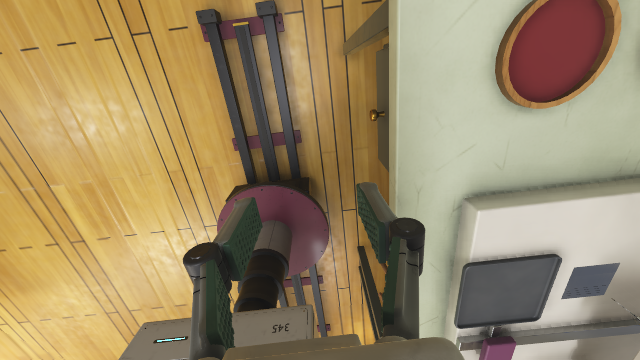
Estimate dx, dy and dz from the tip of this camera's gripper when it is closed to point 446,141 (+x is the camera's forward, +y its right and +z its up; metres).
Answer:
(0.167, 0.180, 0.074)

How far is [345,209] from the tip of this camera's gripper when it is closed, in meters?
1.129

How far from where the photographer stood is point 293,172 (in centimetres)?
113.3

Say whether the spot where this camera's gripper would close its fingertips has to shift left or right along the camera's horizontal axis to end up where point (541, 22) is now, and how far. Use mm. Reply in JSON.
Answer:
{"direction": "right", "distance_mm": 257}

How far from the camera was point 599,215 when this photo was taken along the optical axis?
330mm

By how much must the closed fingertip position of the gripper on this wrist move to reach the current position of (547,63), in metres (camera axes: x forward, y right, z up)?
(0.128, 0.280, 0.161)

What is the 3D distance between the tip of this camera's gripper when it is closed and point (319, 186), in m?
1.053

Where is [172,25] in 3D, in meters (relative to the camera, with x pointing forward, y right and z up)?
(0.917, -0.568, 0.595)

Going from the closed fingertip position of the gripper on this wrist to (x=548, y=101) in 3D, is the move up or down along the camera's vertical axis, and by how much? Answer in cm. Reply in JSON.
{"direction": "up", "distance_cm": 11.9}

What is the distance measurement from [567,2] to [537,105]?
107mm

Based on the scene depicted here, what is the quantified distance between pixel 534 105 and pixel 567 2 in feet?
0.353

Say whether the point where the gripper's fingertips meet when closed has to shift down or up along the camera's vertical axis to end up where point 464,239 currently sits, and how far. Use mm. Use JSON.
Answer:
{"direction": "down", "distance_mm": 70}

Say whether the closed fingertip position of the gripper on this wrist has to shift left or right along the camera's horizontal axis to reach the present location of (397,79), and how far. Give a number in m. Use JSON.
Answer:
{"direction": "right", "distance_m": 0.103}

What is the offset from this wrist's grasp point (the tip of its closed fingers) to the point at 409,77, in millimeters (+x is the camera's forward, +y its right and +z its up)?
(133, 117, 146)

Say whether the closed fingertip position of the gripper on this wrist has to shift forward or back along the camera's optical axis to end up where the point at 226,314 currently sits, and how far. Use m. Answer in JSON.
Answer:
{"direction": "back", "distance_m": 0.062}

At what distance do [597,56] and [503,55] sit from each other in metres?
0.120

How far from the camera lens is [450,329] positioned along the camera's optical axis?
45.0 centimetres

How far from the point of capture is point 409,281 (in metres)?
0.091

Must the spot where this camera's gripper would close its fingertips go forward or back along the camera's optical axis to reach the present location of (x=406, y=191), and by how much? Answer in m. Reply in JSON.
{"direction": "forward", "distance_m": 0.196}

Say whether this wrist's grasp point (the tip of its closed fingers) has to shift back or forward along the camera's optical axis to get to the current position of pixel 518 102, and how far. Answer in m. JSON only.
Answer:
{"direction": "forward", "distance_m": 0.137}
